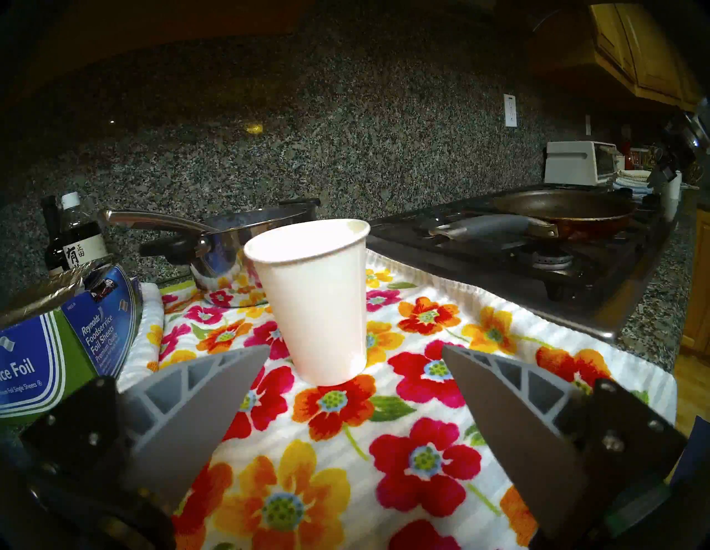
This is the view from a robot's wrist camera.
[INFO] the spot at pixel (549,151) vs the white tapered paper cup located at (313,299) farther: The spot at pixel (549,151)
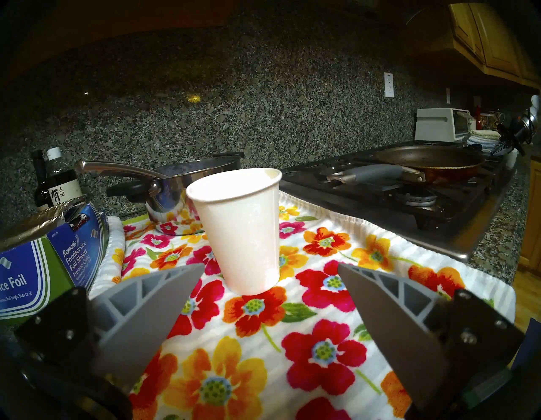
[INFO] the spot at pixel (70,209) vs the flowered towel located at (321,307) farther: The spot at pixel (70,209)
